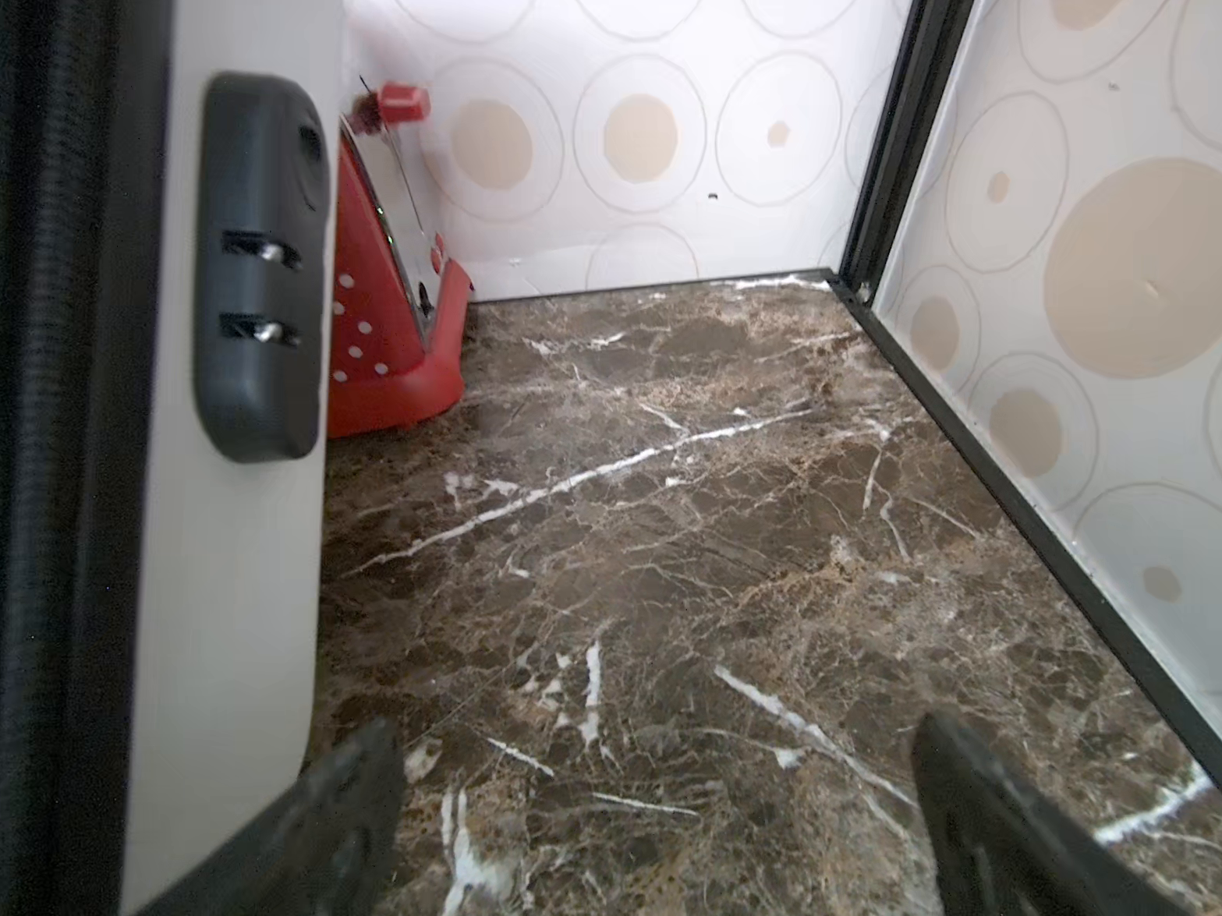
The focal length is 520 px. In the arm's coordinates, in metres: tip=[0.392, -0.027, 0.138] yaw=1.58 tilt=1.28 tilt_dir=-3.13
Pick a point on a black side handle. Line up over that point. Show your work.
Black side handle: at (266, 167)
Spot straight below the gripper: (656, 883)
Offset right in the image ≈ -0.083 m
Offset up in the image ≈ 0.081 m
Image right, in the arm's axes = (cos(yaw), sin(yaw)) = (cos(1.58), sin(1.58)) = (-0.009, 1.000)
Image up, in the arm's axes = (-sin(yaw), cos(yaw)) = (-1.000, -0.009)
Move = offset right * image right + offset up * image up = -0.083 * (-0.009, 1.000) + 0.081 * (-1.000, -0.009) = (-0.080, -0.084) m
Target = tip + move = (0.392, -0.027) + (-0.080, -0.084) = (0.312, -0.111) m
Distance to move = sqrt((-0.080)^2 + (-0.084)^2) = 0.116 m
Lined up before moving (within 0.02 m)? 0.116 >= 0.02, so no
